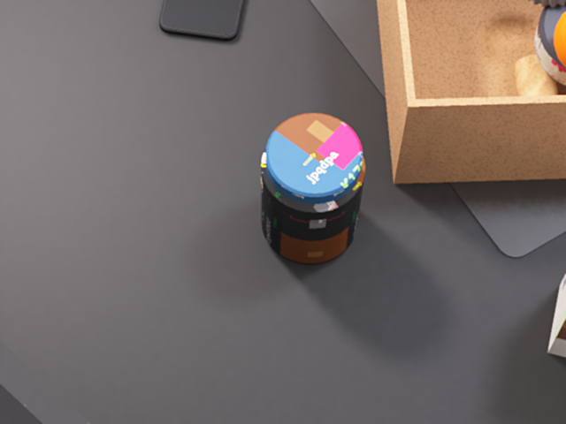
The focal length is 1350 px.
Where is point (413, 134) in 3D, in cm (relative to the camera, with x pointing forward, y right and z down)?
(103.9, 10.1, -6.0)

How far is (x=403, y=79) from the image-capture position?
1023 millimetres

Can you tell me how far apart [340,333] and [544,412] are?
167 millimetres

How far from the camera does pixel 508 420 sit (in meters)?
1.02

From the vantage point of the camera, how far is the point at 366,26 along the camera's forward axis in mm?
1181

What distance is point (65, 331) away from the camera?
3.432 feet

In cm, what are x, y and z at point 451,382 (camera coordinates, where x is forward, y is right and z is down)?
(103.1, 12.9, 13.1)

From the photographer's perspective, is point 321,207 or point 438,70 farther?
point 438,70

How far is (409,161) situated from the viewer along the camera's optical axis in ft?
3.53

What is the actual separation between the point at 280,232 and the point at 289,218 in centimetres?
3.2

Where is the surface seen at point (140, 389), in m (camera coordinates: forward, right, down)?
(1.025, -0.109, 0.135)

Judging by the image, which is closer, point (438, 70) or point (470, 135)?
point (470, 135)

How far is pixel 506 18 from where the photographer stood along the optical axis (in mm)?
1183

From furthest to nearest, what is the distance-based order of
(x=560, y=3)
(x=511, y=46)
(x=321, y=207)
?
(x=511, y=46) → (x=560, y=3) → (x=321, y=207)

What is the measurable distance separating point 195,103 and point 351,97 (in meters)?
0.13

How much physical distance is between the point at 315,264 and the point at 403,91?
15.6 cm

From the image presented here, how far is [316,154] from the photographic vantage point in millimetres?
988

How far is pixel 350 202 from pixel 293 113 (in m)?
0.17

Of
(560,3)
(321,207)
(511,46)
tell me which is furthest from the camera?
(511,46)

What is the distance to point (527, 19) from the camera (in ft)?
3.88

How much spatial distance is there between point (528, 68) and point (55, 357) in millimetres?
454

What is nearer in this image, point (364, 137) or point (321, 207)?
point (321, 207)

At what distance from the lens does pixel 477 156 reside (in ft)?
3.53
